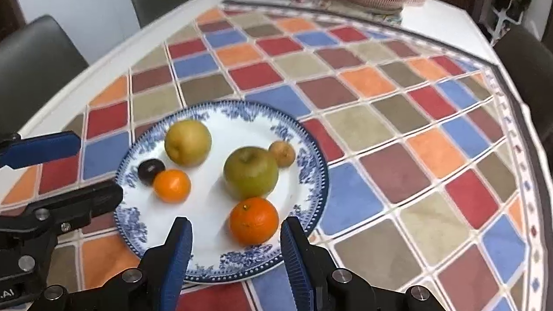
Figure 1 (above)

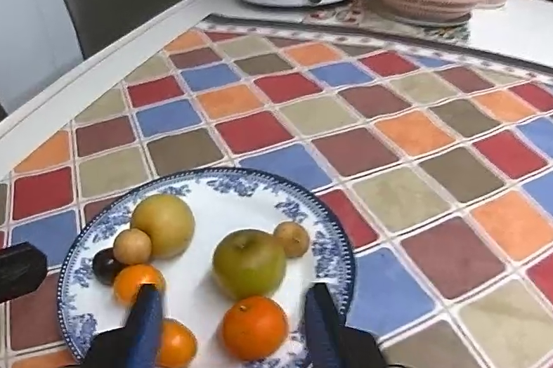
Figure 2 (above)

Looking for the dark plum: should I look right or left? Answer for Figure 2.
left
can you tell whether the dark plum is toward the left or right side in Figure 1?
left
